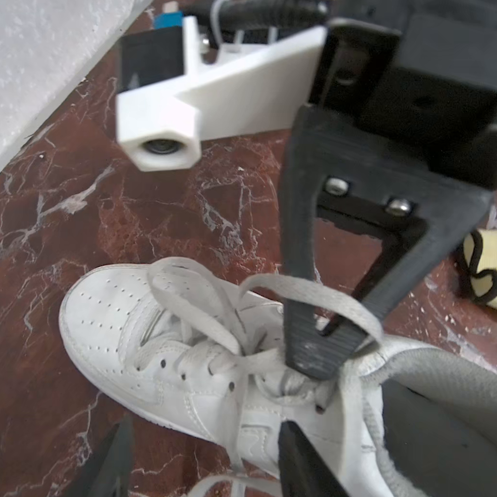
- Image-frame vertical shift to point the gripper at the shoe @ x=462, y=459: down
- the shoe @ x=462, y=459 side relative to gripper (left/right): right
